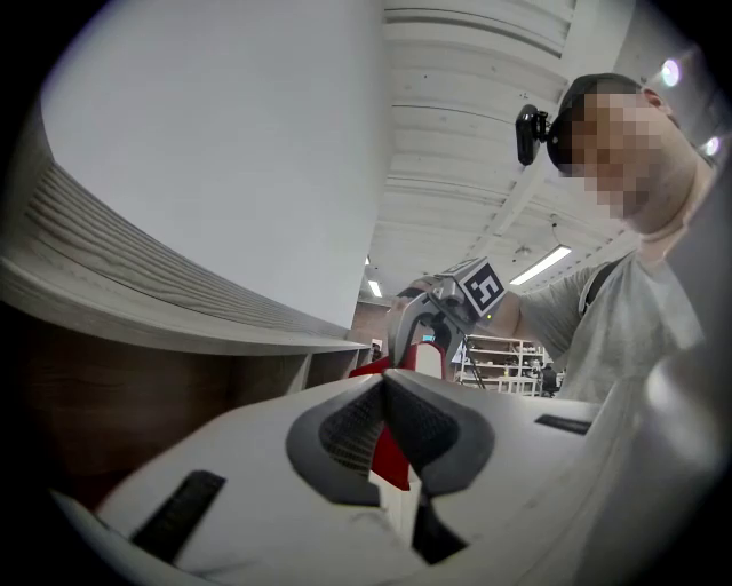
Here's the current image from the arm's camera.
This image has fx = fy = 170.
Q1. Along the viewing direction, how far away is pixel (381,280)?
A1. About 180.4in.

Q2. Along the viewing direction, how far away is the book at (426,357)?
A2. About 8.2in.

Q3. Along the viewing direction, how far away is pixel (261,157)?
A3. About 8.0in.

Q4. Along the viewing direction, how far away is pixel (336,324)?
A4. About 27.0in.

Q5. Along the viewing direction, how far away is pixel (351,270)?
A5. About 30.5in.

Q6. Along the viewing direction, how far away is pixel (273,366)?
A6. About 8.2in.

